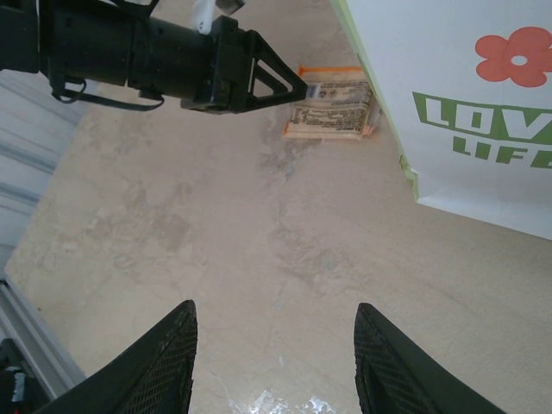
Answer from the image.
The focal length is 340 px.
Tell me the distance from the viewpoint to the surface at (363, 371). I need it in millimetres. Digits only. -> 87
Let me know the depth of the surface at (248, 270). I need it in millimetres. Digits only. -> 324
So which is further, the surface at (291, 278) or the surface at (228, 68)? -> surface at (291, 278)
In this picture, how far from the camera is the surface at (511, 307) in millimetres? Digits only. -> 206
How far back from the lens is the surface at (144, 374) in millimetres? Digits only. -> 63
What is the depth value of the surface at (110, 28) in millimetres? Digits only. -> 235
Roughly how far is the surface at (291, 278) from the surface at (248, 270) in the actual scene in millimetres? Digits only. -> 48
